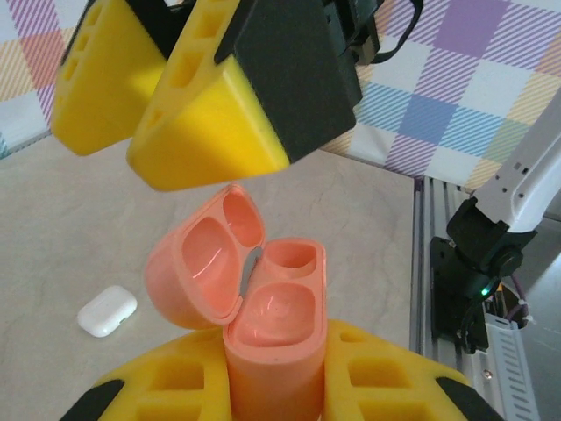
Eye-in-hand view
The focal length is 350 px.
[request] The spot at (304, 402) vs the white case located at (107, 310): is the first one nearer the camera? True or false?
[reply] True.
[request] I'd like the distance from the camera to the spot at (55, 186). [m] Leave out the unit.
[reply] 0.554
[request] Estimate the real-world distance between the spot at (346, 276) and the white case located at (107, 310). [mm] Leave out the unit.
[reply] 315
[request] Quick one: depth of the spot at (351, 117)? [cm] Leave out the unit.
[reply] 10.8
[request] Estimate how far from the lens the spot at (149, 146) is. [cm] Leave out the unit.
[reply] 8.4
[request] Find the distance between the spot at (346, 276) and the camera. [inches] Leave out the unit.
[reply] 19.7
